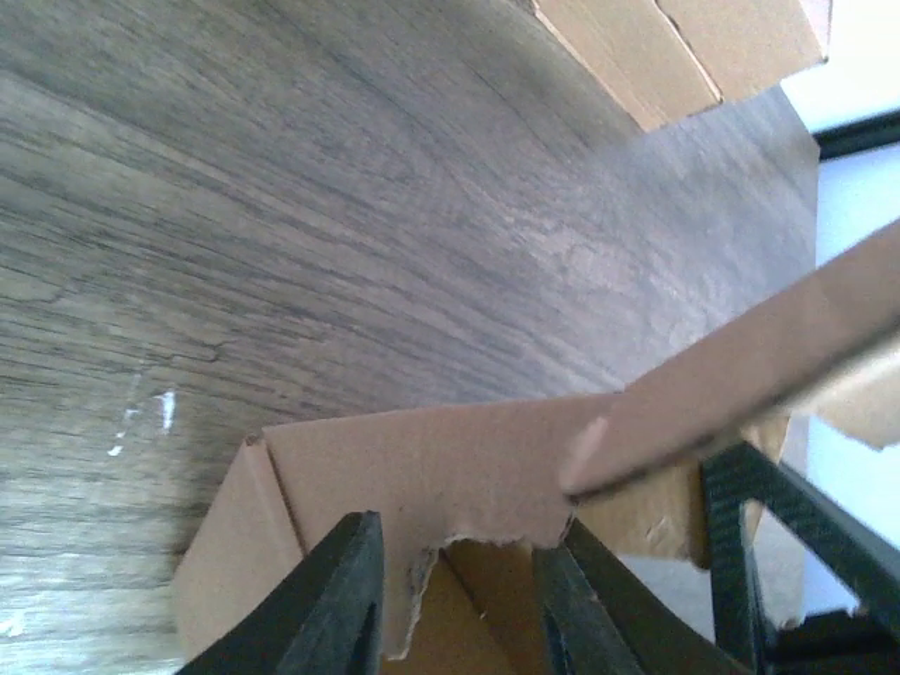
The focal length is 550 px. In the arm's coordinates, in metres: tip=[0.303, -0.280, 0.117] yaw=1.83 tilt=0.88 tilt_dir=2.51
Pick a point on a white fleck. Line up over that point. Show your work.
White fleck: pixel (166, 400)
Where the gripper would land: (222, 471)
Offset right in the picture ≈ -0.017 m
Offset up in the picture ≈ 0.023 m
Picture right, in the arm's axes = (cos(yaw), sin(yaw)) = (cos(1.83), sin(1.83)) = (-0.256, 0.967)
Picture up, in the arm's axes = (-sin(yaw), cos(yaw)) = (-0.967, -0.256)
Move = offset right × picture right + offset up × picture up = -0.017 × (-0.256, 0.967) + 0.023 × (-0.967, -0.256) = (-0.018, -0.022) m
Goal = tip + move = (0.303, -0.280) + (-0.018, -0.022) = (0.285, -0.302) m
Length of the move = √((-0.018)² + (-0.022)²) = 0.028 m
Lined up before the move (within 0.02 m)? 0.028 ≥ 0.02, so no
